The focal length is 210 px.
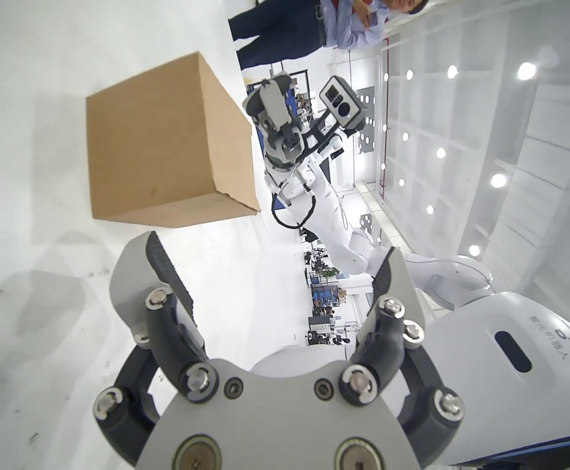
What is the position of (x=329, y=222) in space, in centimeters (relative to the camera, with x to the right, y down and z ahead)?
(12.0, -4.0, 48.8)

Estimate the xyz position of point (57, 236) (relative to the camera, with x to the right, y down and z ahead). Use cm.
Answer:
(-11.4, -0.2, 10.3)

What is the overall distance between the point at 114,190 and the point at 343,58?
827.2 cm

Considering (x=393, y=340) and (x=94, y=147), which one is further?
(x=94, y=147)

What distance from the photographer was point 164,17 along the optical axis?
0.718ft

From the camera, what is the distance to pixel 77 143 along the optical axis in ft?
0.391

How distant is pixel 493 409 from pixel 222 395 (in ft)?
1.422

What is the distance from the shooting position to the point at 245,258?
38.3cm

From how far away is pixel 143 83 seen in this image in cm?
12.2

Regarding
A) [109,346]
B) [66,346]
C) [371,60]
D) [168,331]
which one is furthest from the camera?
[371,60]

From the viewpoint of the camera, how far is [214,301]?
0.828ft

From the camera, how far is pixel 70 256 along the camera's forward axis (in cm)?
10.8

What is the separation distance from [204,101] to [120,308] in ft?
0.372

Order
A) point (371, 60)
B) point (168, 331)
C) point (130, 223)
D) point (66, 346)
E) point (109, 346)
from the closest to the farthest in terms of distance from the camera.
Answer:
1. point (168, 331)
2. point (66, 346)
3. point (109, 346)
4. point (130, 223)
5. point (371, 60)

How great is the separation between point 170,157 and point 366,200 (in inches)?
304.63

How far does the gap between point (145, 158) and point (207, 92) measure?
5.4 centimetres

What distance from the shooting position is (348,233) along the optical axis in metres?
0.530

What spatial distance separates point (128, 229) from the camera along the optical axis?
0.149m

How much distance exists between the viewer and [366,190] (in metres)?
7.142

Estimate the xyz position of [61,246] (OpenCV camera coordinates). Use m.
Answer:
(-0.113, 0.003, 0.104)

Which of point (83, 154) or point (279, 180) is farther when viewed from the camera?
point (279, 180)

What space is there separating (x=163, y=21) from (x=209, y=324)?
343 mm

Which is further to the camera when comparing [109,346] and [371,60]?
[371,60]
